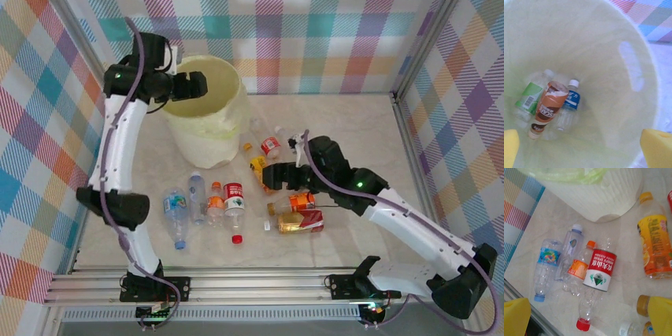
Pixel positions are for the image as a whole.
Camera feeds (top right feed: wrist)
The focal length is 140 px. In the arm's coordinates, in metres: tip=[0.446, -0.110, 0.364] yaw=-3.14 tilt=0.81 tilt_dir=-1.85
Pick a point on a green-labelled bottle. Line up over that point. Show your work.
Green-labelled bottle: pixel (528, 100)
Spot straight below the gripper: (546, 130)
Error right in the picture ≈ -0.053 m
Error up in the picture ≈ 0.078 m
Picture right, in the arm's axes = (cos(yaw), sin(yaw)) = (cos(-3.14), sin(-3.14)) = (-1.000, -0.002)
Picture up, in the arm's axes = (-sin(yaw), cos(yaw)) = (0.002, -1.000)
Move = error right × picture right + error up × picture up = -0.053 × (-1.000, -0.002) + 0.078 × (0.002, -1.000) = (0.053, -0.078) m
Target = tip + move = (0.446, -0.110) + (0.053, -0.078) = (0.499, -0.188) m
Distance to move = √(0.053² + (-0.078)²) = 0.094 m
Lined up to begin with (within 0.02 m)? 0.094 ≥ 0.02, so no
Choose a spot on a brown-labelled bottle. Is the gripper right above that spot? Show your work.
Brown-labelled bottle: pixel (551, 105)
Spot straight below the gripper: (546, 130)
Error right in the picture ≈ 0.002 m
Error up in the picture ≈ 0.060 m
Picture right, in the arm's axes = (cos(yaw), sin(yaw)) = (cos(-3.14), sin(-3.14)) = (-1.000, -0.002)
Picture up, in the arm's axes = (-sin(yaw), cos(yaw)) = (0.002, -1.000)
Move = error right × picture right + error up × picture up = 0.002 × (-1.000, -0.002) + 0.060 × (0.002, -1.000) = (-0.002, -0.060) m
Target = tip + move = (0.446, -0.110) + (-0.002, -0.060) = (0.444, -0.170) m
Distance to move = √((-0.002)² + (-0.060)²) = 0.060 m
Lined up (within 0.02 m)? 0.060 ≥ 0.02, so no
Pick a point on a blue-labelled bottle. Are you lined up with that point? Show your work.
Blue-labelled bottle: pixel (571, 100)
Spot straight below the gripper: (546, 130)
Error right in the picture ≈ 0.062 m
Error up in the picture ≈ 0.084 m
Picture right, in the arm's axes = (cos(yaw), sin(yaw)) = (cos(-3.14), sin(-3.14)) = (-1.000, -0.002)
Picture up, in the arm's axes = (-sin(yaw), cos(yaw)) = (0.002, -1.000)
Move = error right × picture right + error up × picture up = 0.062 × (-1.000, -0.002) + 0.084 × (0.002, -1.000) = (-0.062, -0.084) m
Target = tip + move = (0.446, -0.110) + (-0.062, -0.084) = (0.384, -0.194) m
Distance to move = √((-0.062)² + (-0.084)²) = 0.104 m
Lined up (within 0.02 m)? 0.104 ≥ 0.02, so no
